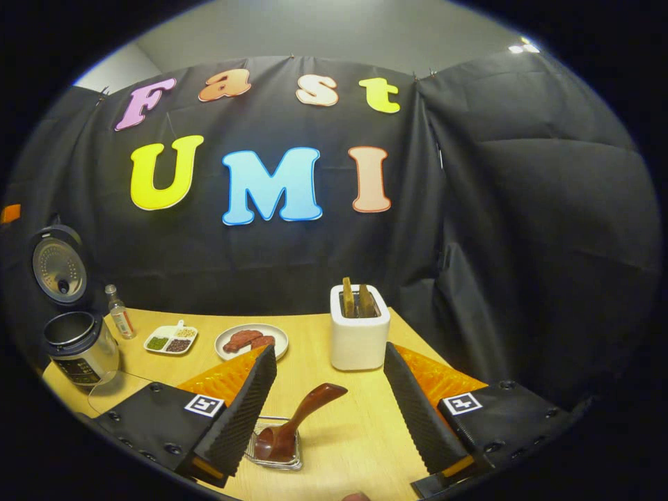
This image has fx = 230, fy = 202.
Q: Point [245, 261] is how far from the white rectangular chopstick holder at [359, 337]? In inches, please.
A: 21.2 in
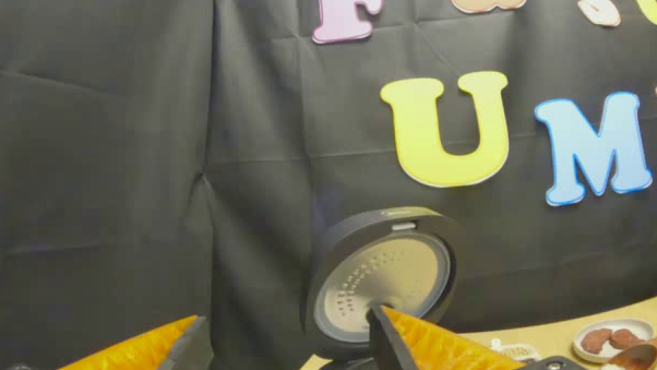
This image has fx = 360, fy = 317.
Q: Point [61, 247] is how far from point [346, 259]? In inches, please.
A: 23.0 in
